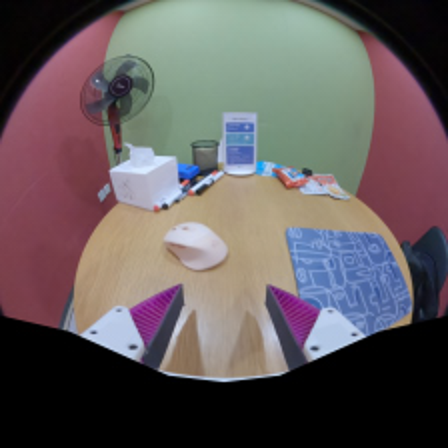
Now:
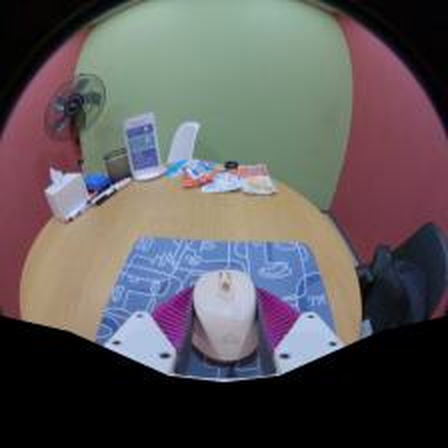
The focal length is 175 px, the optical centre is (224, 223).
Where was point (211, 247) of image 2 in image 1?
[340, 235]
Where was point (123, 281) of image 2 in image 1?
[298, 264]
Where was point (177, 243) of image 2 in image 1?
[318, 232]
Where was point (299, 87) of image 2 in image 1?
[332, 102]
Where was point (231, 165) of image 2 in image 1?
[306, 171]
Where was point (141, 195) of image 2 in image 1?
[248, 189]
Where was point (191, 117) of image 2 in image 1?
hidden
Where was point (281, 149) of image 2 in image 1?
[313, 157]
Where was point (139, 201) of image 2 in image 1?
[251, 195]
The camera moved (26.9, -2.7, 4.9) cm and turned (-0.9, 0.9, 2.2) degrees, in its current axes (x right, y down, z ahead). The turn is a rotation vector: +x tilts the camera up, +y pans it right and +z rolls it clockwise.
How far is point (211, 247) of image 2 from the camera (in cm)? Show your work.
Match in image 1: (340, 235)
Lens distortion: too large to triangulate
Estimated depth ≈ 27.7 cm
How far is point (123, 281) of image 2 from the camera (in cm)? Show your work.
Match in image 1: (298, 264)
Lens distortion: too large to triangulate
Estimated depth ≈ 21.6 cm
